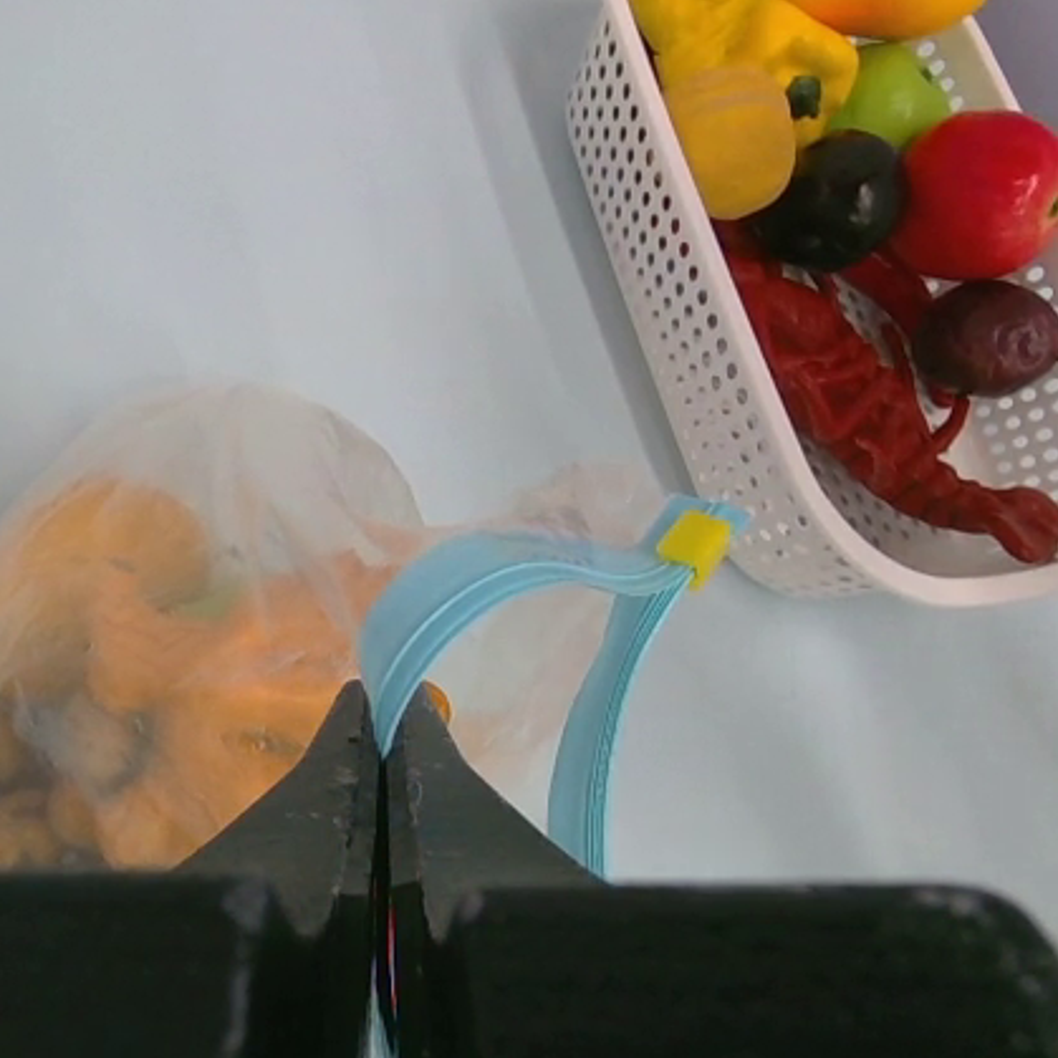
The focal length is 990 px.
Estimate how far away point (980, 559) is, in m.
0.449
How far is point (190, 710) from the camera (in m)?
0.297
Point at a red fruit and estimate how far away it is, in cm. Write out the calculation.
Pixel: (988, 175)
Edges: (972, 278), (1001, 112)
Apparent span = √((1001 − 972)² + (278 − 112)²) = 169 px
Physical span ≈ 7.5 cm
Distance = focal length × physical span / apparent span = 990 × 7.5 / 169 = 43.9 cm
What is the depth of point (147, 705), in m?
0.303
